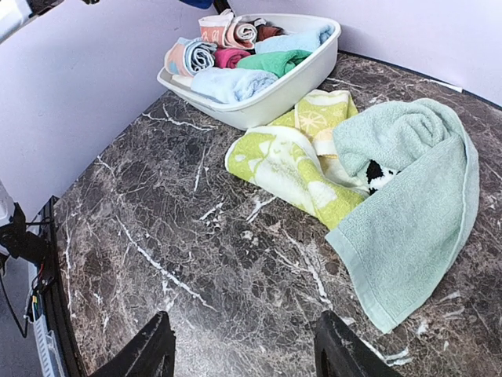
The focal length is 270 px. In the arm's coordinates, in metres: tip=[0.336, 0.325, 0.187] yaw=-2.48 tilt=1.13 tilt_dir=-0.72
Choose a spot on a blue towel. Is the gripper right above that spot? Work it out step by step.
Blue towel: at (309, 41)
Where the gripper would land: (313, 345)
Error right in the picture ≈ 0.075 m
Error up in the picture ≈ 0.396 m
Picture right, in the arm's axes = (cos(yaw), sin(yaw)) = (cos(-2.48), sin(-2.48)) = (-0.789, -0.614)
Picture up, in the arm's axes = (-sin(yaw), cos(yaw)) = (0.614, -0.789)
Move = error right · picture right + error up · picture up = 0.075 · (-0.789, -0.614) + 0.396 · (0.614, -0.789) = (0.184, -0.358) m
New position = tip + move = (0.336, 0.325) + (0.184, -0.358) = (0.520, -0.033) m
Distance to move = √(0.184² + (-0.358)²) = 0.403 m
Lined up (within 0.02 m)? 0.403 ≥ 0.02, so no
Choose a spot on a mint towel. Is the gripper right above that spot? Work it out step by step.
Mint towel: at (278, 63)
Where the gripper would land: (313, 345)
Error right in the picture ≈ 0.018 m (measured parallel to the ground, though from here the point appears left of the landing spot)
Error up in the picture ≈ 0.349 m
Picture right, in the arm's axes = (cos(yaw), sin(yaw)) = (cos(-2.48), sin(-2.48)) = (-0.789, -0.614)
Picture up, in the arm's axes = (-sin(yaw), cos(yaw)) = (0.614, -0.789)
Move = error right · picture right + error up · picture up = 0.018 · (-0.789, -0.614) + 0.349 · (0.614, -0.789) = (0.200, -0.286) m
New position = tip + move = (0.336, 0.325) + (0.200, -0.286) = (0.536, 0.039) m
Distance to move = √(0.200² + (-0.286)²) = 0.349 m
Lined up (within 0.02 m)? 0.349 ≥ 0.02, so no
